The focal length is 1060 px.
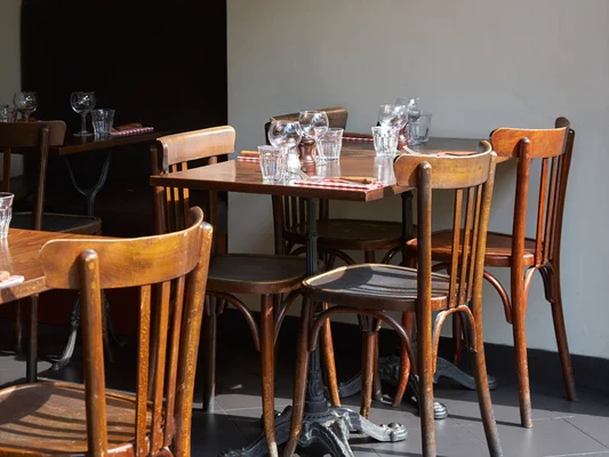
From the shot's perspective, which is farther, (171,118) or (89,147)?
(171,118)

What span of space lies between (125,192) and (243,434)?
2558mm

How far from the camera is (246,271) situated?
326 cm

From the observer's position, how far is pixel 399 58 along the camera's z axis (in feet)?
13.7

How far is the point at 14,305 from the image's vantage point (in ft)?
15.0

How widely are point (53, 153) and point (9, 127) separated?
32 cm

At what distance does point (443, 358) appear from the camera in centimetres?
413

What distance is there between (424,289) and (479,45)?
5.01 feet

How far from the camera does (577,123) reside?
154 inches

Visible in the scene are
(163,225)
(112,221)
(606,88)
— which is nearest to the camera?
(163,225)

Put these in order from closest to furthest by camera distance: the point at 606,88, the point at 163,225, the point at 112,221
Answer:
the point at 163,225
the point at 606,88
the point at 112,221

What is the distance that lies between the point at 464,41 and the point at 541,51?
299 mm

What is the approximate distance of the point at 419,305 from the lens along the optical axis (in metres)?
2.85

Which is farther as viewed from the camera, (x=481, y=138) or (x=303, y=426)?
(x=481, y=138)

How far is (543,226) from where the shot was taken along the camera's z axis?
3.72 meters

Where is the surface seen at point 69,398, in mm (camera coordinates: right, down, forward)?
(-507, 365, 2269)

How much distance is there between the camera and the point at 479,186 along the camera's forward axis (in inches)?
117

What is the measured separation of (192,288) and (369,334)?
4.88 feet

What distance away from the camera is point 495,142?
3.36 m

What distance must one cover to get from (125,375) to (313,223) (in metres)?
1.19

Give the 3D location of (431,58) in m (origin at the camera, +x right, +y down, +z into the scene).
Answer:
(0.50, -0.66, 4.13)

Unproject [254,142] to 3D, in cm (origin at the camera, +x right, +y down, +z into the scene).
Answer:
(-21, -37, 449)

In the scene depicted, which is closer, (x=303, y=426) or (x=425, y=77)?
(x=303, y=426)
